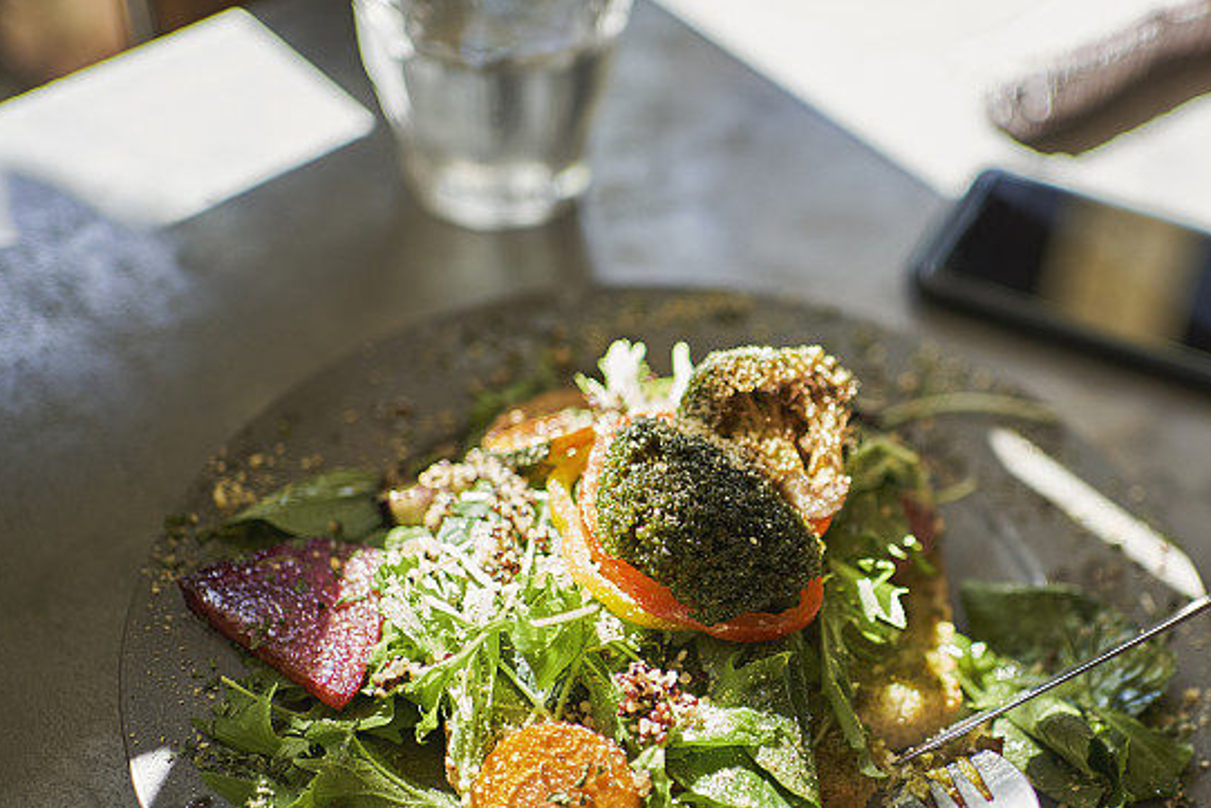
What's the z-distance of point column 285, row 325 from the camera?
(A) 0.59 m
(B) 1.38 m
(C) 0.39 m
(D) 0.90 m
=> (A) 0.59 m
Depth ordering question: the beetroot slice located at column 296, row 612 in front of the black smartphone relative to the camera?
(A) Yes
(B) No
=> (A) Yes
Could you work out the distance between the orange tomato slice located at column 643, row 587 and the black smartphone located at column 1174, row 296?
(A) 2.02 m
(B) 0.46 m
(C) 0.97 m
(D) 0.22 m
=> (D) 0.22 m
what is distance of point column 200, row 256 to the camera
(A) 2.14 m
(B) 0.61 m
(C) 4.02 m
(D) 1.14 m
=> (B) 0.61 m
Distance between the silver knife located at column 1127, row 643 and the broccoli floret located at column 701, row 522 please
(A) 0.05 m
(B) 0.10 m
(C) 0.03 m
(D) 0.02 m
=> (B) 0.10 m
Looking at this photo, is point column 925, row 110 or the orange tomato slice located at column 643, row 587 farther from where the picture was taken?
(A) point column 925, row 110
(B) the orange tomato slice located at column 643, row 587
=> (A) point column 925, row 110
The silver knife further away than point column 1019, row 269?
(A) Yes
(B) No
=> (B) No
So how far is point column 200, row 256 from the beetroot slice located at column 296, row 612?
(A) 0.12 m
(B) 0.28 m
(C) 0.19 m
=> (C) 0.19 m
